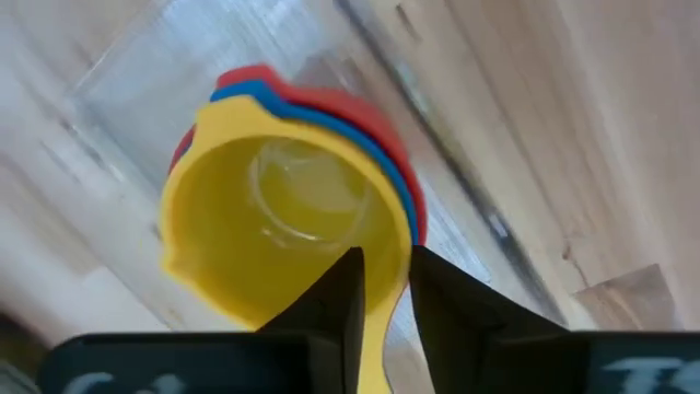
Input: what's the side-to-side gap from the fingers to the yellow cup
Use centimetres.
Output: 4.0 cm left, more or less.
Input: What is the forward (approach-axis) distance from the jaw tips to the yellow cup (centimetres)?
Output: Approximately 4.1 cm.
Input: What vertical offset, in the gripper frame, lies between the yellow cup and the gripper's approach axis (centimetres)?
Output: The yellow cup is 0.7 cm up.
